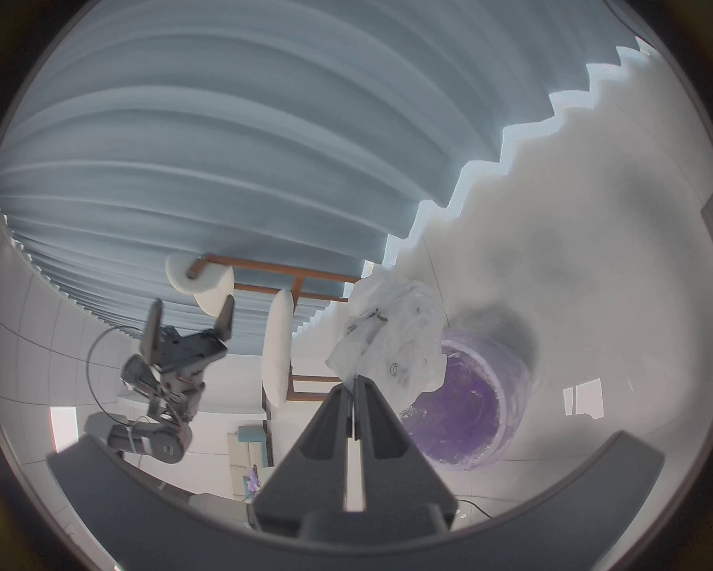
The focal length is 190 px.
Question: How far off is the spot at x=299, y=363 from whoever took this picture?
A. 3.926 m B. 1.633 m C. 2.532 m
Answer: B

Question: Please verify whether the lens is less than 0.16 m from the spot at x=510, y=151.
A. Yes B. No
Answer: B

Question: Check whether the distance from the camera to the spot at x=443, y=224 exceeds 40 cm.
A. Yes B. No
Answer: A

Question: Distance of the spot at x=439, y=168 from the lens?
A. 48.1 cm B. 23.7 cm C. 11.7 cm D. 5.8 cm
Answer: A

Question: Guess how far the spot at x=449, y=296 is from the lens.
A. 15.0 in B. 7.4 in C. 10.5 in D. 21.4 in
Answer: D

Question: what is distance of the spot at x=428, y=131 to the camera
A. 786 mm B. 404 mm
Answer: B

